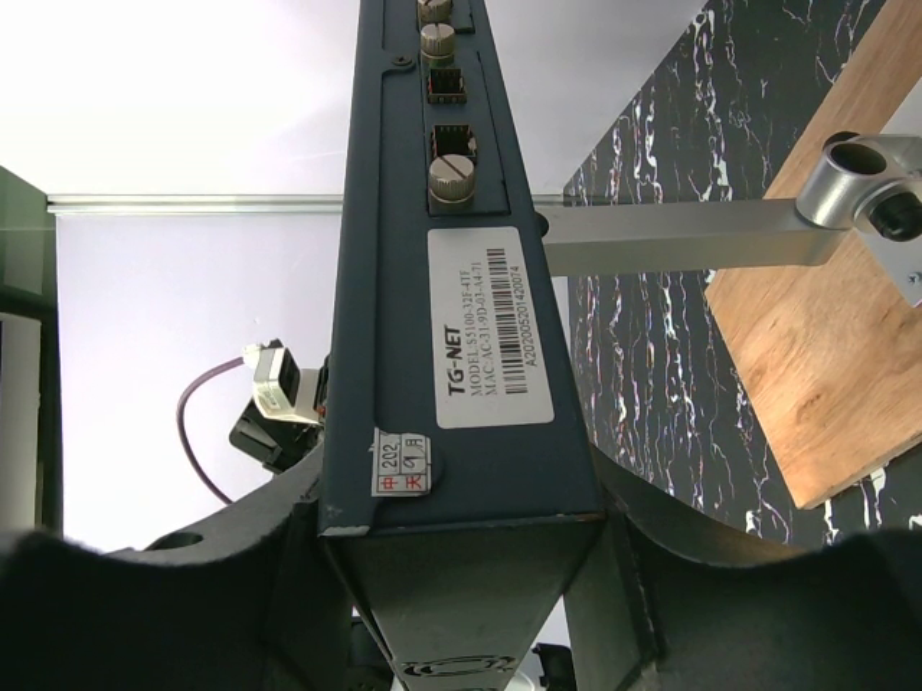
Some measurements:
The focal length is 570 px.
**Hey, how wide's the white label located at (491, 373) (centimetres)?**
2.0 centimetres.

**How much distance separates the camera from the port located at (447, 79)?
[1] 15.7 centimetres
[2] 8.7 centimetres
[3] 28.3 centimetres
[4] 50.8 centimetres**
[1] 15.7 centimetres

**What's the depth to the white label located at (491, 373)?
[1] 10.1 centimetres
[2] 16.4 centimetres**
[1] 10.1 centimetres

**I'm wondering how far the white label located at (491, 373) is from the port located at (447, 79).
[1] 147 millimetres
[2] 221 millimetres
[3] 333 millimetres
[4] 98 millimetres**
[4] 98 millimetres

